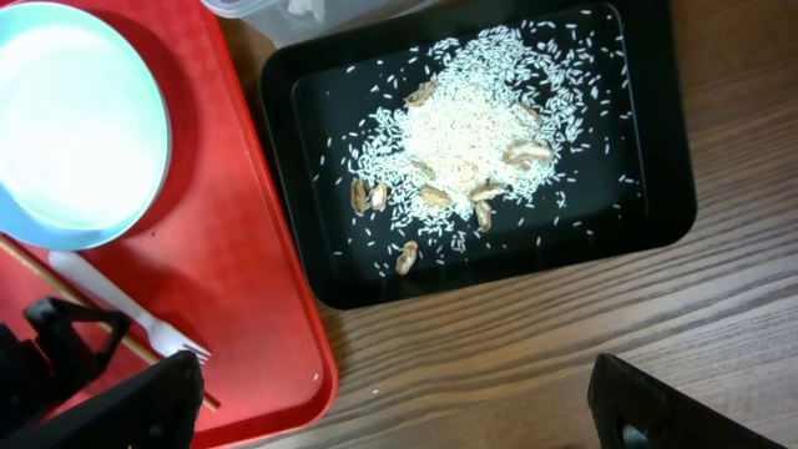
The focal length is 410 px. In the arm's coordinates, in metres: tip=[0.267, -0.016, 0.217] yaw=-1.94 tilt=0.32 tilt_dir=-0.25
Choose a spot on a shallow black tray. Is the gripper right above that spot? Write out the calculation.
Shallow black tray: at (317, 100)
Where the gripper would land: (407, 236)
Error right in the image ≈ -0.071 m
Error up in the image ≈ 0.105 m
Image right, in the arm's axes = (cos(yaw), sin(yaw)) = (cos(-1.94), sin(-1.94)) = (-0.361, -0.933)
Image up, in the arm's axes = (-sin(yaw), cos(yaw)) = (0.933, -0.361)
Move = error right × image right + error up × image up = -0.071 × (-0.361, -0.933) + 0.105 × (0.933, -0.361) = (0.124, 0.028) m
Target = tip + move = (0.267, -0.016) + (0.124, 0.028) = (0.391, 0.012) m
Distance to move = √(0.124² + 0.028²) = 0.127 m
Lined up (within 0.02 m)? 0.127 ≥ 0.02, so no
